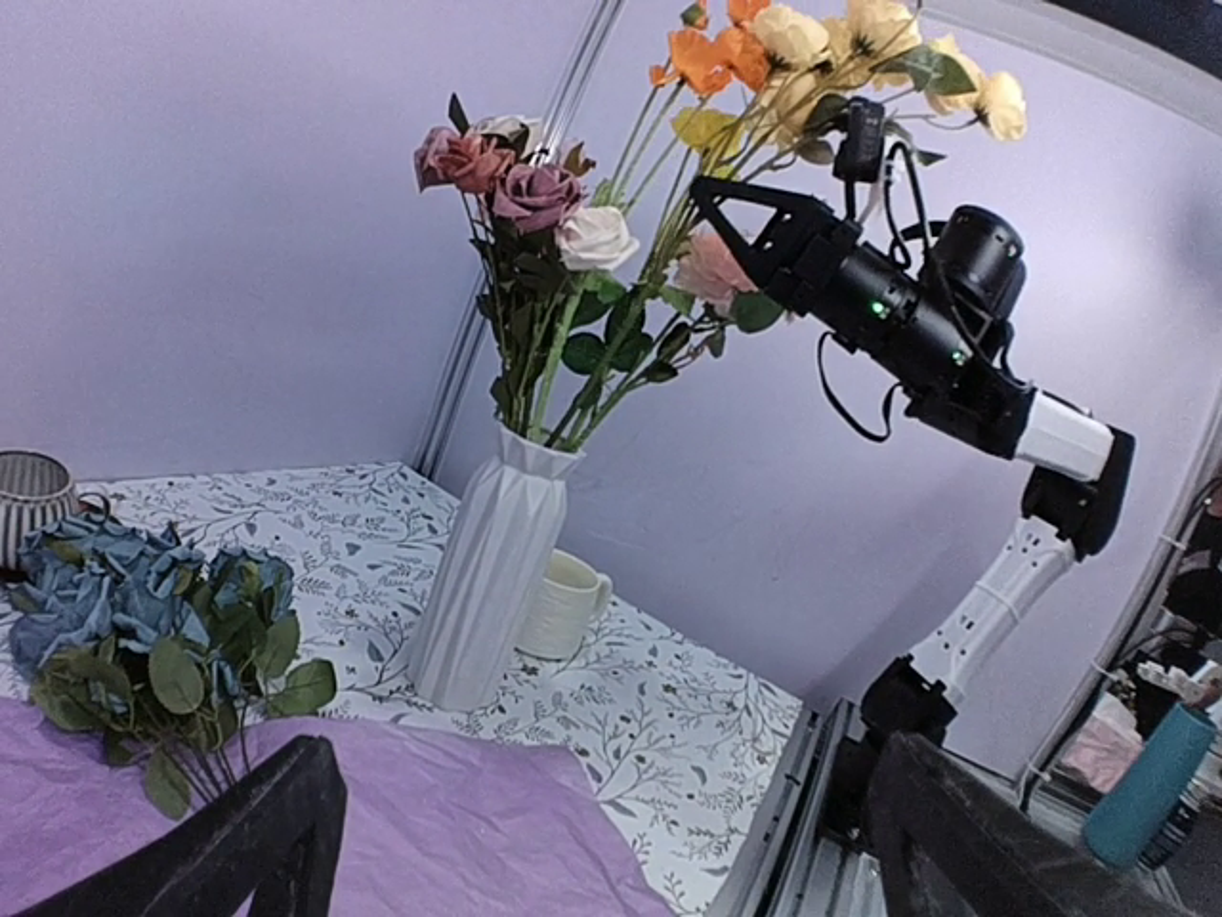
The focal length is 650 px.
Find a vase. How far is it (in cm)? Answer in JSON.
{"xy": [510, 514], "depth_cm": 46.5}
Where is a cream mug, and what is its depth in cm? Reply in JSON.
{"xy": [575, 593], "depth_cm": 62.7}
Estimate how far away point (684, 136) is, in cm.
39.5
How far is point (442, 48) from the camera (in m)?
0.702
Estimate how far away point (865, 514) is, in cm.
77.0
